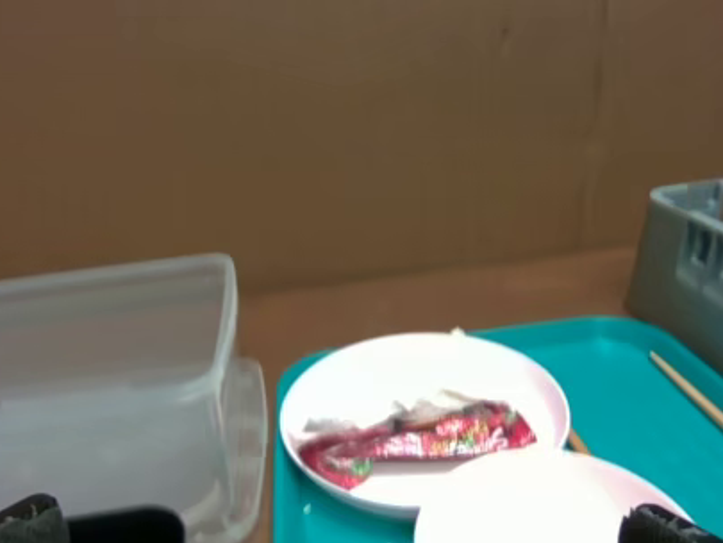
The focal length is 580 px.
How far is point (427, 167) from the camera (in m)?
0.59
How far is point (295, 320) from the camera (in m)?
0.56
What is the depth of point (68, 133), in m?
0.55
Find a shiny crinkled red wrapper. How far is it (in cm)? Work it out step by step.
Location: (470, 431)
Endpoints: (309, 467), (520, 416)
Span in pixels = √((520 - 309)² + (467 - 416)²) = 217 px
True span ≈ 13.4 cm
Distance = focal length × true span / span in pixels = 580 × 13.4 / 217 = 35.8 cm
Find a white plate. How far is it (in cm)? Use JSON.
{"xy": [390, 368], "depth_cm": 44.6}
